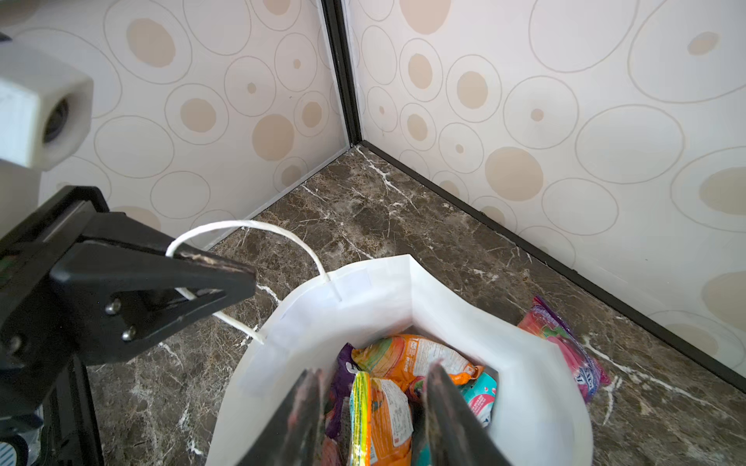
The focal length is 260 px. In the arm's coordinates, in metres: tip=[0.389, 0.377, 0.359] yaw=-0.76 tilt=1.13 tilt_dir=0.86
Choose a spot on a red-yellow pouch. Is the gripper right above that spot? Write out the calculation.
Red-yellow pouch: pixel (380, 415)
Where the gripper would land: (391, 418)
Offset right in the image ≈ -0.008 m
Offset up in the image ≈ 0.002 m
Image right, in the arm's axes = (cos(yaw), sin(yaw)) = (cos(-0.76), sin(-0.76)) = (0.725, -0.689)
Image up, in the arm's axes = (-sin(yaw), cos(yaw)) = (0.689, 0.725)
Move = offset right × image right + offset up × image up = -0.008 × (0.725, -0.689) + 0.002 × (0.689, 0.725) = (-0.004, 0.007) m
Target = tip + move = (0.389, 0.377) + (-0.004, 0.007) = (0.385, 0.384) m
Length of the move = √((-0.004)² + 0.007²) = 0.008 m
Lined up (within 0.02 m)? 0.008 < 0.02, so yes
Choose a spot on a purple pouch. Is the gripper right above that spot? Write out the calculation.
Purple pouch: pixel (341, 383)
Where the gripper would land: (391, 418)
Offset right in the image ≈ -0.054 m
Offset up in the image ≈ 0.033 m
Image right, in the arm's axes = (cos(yaw), sin(yaw)) = (cos(-0.76), sin(-0.76)) = (0.725, -0.689)
Image up, in the arm's axes = (-sin(yaw), cos(yaw)) = (0.689, 0.725)
Move = offset right × image right + offset up × image up = -0.054 × (0.725, -0.689) + 0.033 × (0.689, 0.725) = (-0.016, 0.061) m
Target = tip + move = (0.389, 0.377) + (-0.016, 0.061) = (0.373, 0.438) m
Length of the move = √((-0.016)² + 0.061²) = 0.063 m
Lined up (within 0.02 m)? 0.063 ≥ 0.02, so no
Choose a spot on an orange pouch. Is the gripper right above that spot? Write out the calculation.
Orange pouch: pixel (407, 355)
Where the gripper would land: (391, 418)
Offset right in the image ≈ 0.018 m
Offset up in the image ≈ 0.067 m
Image right, in the arm's axes = (cos(yaw), sin(yaw)) = (cos(-0.76), sin(-0.76)) = (0.725, -0.689)
Image up, in the arm's axes = (-sin(yaw), cos(yaw)) = (0.689, 0.725)
Move = offset right × image right + offset up × image up = 0.018 × (0.725, -0.689) + 0.067 × (0.689, 0.725) = (0.059, 0.036) m
Target = tip + move = (0.389, 0.377) + (0.059, 0.036) = (0.448, 0.413) m
Length of the move = √(0.059² + 0.036²) = 0.069 m
Lined up (within 0.02 m)? 0.069 ≥ 0.02, so no
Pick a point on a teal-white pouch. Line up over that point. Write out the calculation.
Teal-white pouch: pixel (480, 398)
Where the gripper would land: (391, 418)
Offset right in the image ≈ 0.086 m
Offset up in the image ≈ 0.020 m
Image right, in the arm's axes = (cos(yaw), sin(yaw)) = (cos(-0.76), sin(-0.76)) = (0.725, -0.689)
Image up, in the arm's axes = (-sin(yaw), cos(yaw)) = (0.689, 0.725)
Move = offset right × image right + offset up × image up = 0.086 × (0.725, -0.689) + 0.020 × (0.689, 0.725) = (0.076, -0.045) m
Target = tip + move = (0.389, 0.377) + (0.076, -0.045) = (0.465, 0.332) m
Length of the move = √(0.076² + (-0.045)²) = 0.088 m
Lined up already (within 0.02 m)? 0.088 ≥ 0.02, so no
